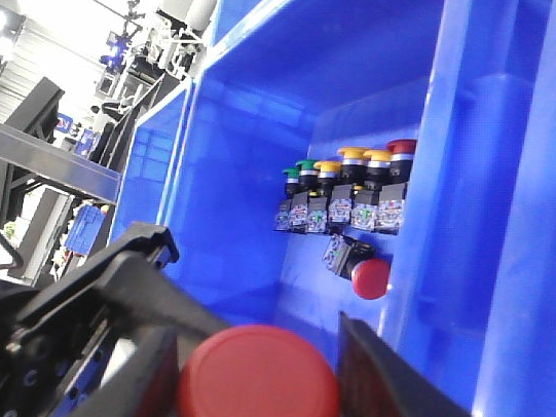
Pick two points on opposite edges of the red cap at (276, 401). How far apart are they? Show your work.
Actual size ≈ 3.3 cm
Edge pixels: (177, 401), (338, 401)
Apparent size = 338 − 177 = 161 px
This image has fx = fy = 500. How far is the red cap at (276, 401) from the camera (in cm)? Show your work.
Depth = focal length × actual size / apparent size = 500 × 3.3 / 161 = 10.2 cm
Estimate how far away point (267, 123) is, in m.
0.62
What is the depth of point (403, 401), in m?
0.08
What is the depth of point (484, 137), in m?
0.20
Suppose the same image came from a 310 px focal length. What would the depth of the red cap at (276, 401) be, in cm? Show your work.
Depth = focal length × actual size / apparent size = 310 × 3.3 / 161 = 6.4 cm
